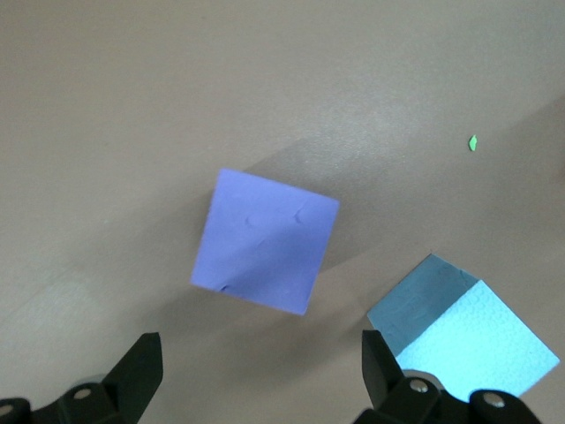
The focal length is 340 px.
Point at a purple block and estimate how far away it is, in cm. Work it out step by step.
Position in the image: (264, 240)
Edge pixels: (204, 224), (322, 258)
Apparent span = √((322 - 204)² + (258 - 224)²) = 123 px
Actual span ≈ 6.0 cm
Distance = focal length × actual span / apparent span = 340 × 6.0 / 123 = 16.6 cm
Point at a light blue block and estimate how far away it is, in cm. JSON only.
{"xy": [463, 334], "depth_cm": 16.0}
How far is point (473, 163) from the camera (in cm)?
21.2
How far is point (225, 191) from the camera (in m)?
0.17
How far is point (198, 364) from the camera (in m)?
0.23
